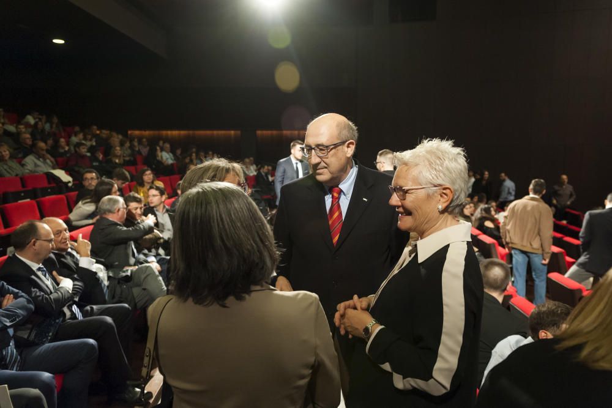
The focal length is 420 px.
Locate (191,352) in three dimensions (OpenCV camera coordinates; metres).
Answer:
(-0.25, 0.33, 0.94)

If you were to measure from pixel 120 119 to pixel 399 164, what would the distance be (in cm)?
1219

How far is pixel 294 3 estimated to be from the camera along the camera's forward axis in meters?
10.8

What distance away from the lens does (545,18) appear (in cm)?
1051

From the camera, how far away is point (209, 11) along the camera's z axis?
410 inches

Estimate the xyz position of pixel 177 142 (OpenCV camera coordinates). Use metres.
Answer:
(-4.02, -1.93, 13.26)

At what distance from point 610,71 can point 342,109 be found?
6649 mm

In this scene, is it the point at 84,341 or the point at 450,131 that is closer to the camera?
the point at 84,341

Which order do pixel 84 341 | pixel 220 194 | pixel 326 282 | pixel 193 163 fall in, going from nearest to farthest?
pixel 220 194 → pixel 326 282 → pixel 84 341 → pixel 193 163

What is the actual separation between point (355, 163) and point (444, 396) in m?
1.14

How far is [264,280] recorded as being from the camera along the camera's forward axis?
3.28ft

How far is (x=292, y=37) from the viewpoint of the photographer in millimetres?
11133

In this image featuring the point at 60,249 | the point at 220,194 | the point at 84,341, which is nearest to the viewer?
the point at 220,194

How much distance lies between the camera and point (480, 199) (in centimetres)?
720

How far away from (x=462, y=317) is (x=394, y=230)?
2.76 ft

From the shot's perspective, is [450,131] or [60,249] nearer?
[60,249]

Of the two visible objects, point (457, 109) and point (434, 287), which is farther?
point (457, 109)

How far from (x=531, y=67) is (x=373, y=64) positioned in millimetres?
3953

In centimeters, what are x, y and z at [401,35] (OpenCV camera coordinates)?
(245, -431, 1088)

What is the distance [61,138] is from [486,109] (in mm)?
9833

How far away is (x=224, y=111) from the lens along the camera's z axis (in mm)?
11938

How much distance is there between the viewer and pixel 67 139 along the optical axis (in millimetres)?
9906

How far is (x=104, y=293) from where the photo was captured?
2.96 meters
